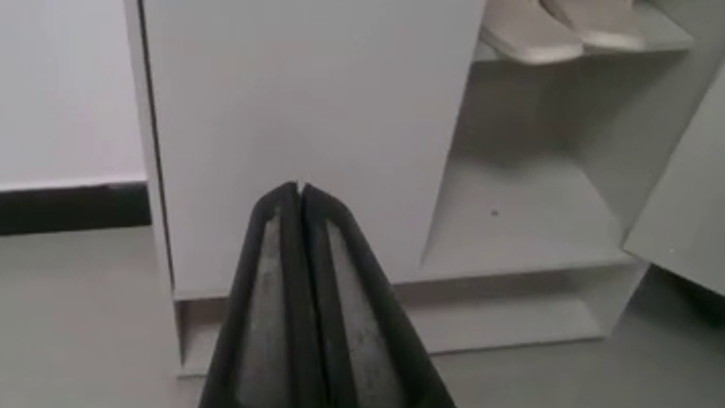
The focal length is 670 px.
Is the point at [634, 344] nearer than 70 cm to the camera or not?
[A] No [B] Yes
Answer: A
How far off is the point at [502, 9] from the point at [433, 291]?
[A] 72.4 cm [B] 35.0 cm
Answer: B
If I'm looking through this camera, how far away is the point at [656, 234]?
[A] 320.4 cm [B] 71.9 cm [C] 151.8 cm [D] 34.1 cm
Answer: B
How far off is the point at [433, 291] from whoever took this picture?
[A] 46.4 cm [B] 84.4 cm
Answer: B
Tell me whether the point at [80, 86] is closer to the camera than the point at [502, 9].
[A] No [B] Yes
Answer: A
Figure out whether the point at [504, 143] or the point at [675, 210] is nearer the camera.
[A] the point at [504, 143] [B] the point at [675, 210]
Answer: B
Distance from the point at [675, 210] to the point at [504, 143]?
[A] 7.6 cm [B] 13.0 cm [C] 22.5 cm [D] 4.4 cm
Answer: C
